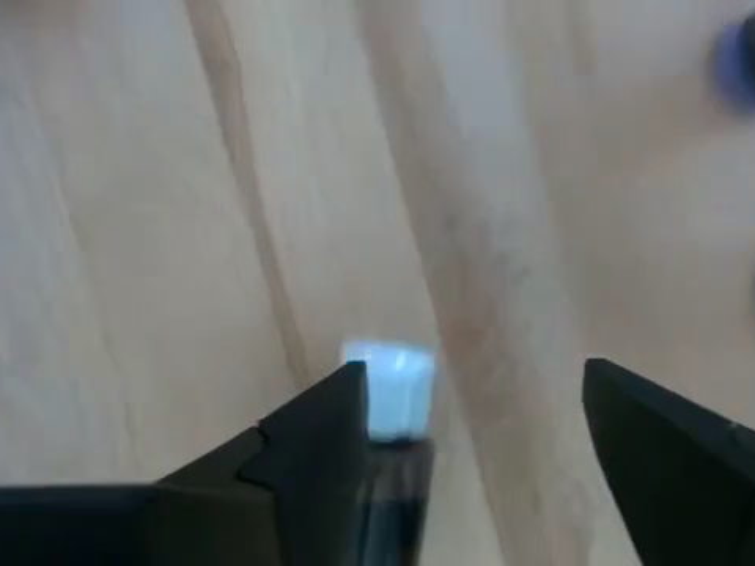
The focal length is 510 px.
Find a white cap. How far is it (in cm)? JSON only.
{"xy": [387, 387], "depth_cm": 15.3}
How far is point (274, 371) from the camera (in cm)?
15.6
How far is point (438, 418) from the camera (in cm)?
16.5
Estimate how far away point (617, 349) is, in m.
0.177
